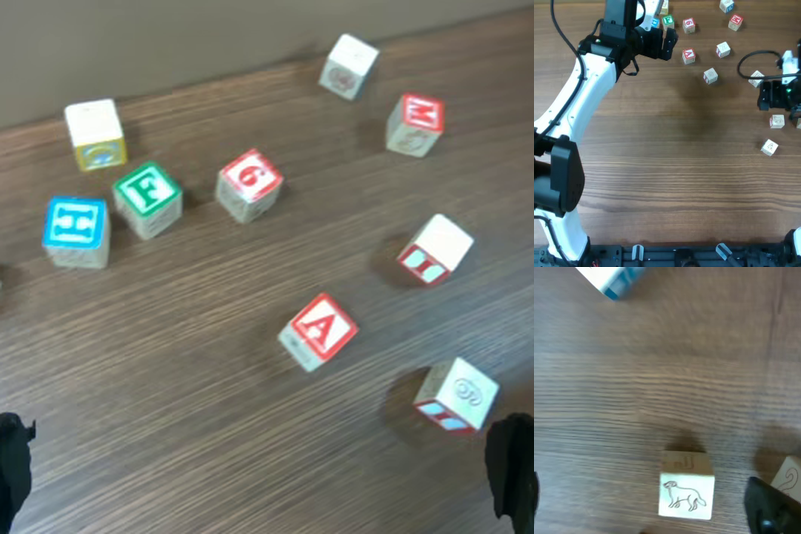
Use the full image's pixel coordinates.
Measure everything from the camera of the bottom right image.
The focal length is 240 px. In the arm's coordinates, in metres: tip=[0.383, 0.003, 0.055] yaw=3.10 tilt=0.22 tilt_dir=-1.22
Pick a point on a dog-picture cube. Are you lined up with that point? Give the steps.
Dog-picture cube: pixel (686, 485)
Going straight down, the gripper lands at: (650, 429)
Gap right in the image ≈ 0.023 m
Gap up in the image ≈ -0.021 m
Image right, in the arm's axes = (cos(yaw), sin(yaw)) = (cos(3.10), sin(3.10)) = (-0.999, 0.042)
Image up, in the arm's axes = (-sin(yaw), cos(yaw)) = (-0.042, -0.999)
Move = gap right * image right + gap up * image up = 0.023 * (-0.999, 0.042) + (-0.021) * (-0.042, -0.999) = (-0.022, 0.022) m
New position = tip + move = (0.383, 0.003) + (-0.022, 0.022) = (0.361, 0.025) m
Length of the move = sqrt((-0.022)^2 + 0.022^2) = 0.031 m
Lined up (within 0.02 m)? 0.031 >= 0.02, so no
